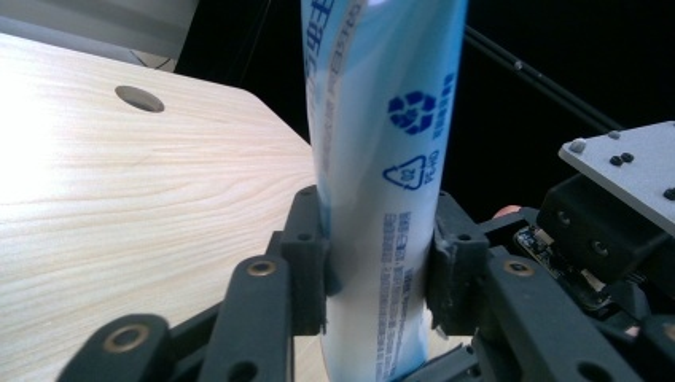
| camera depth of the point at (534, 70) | 964 millimetres |
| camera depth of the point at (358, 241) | 75 millimetres |
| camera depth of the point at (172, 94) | 432 millimetres |
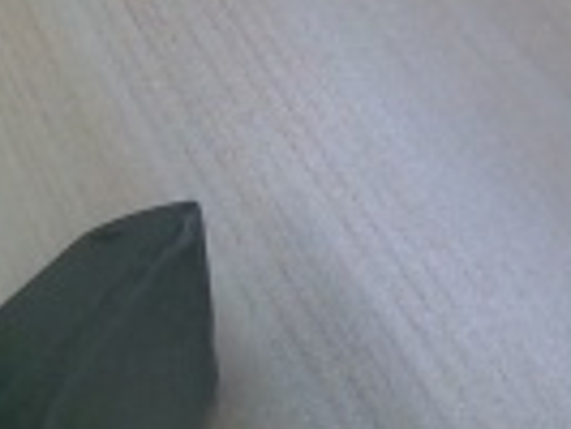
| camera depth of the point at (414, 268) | 110 millimetres |
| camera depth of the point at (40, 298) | 78 millimetres |
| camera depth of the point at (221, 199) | 120 millimetres |
